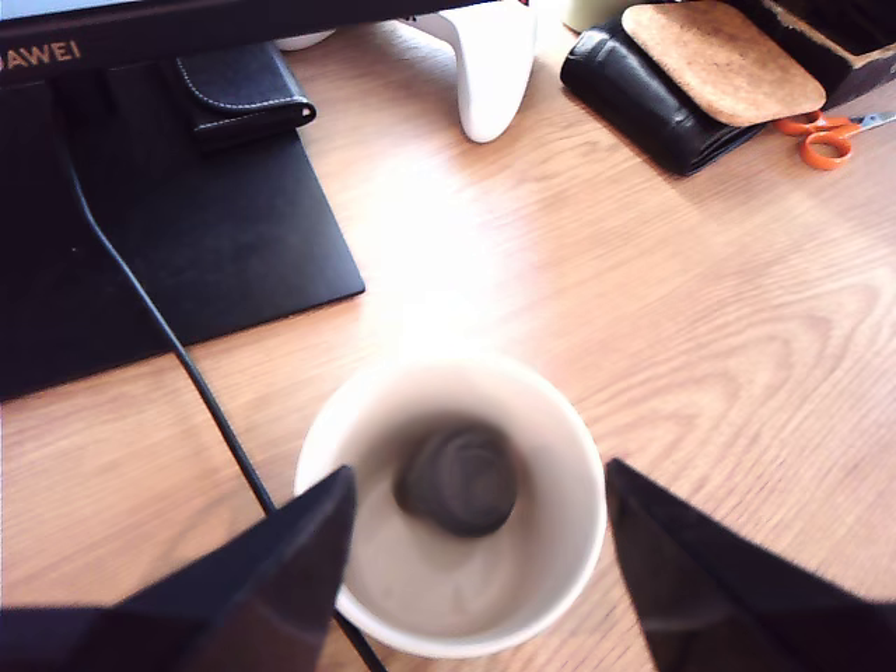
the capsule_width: 40 mm
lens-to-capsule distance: 213 mm
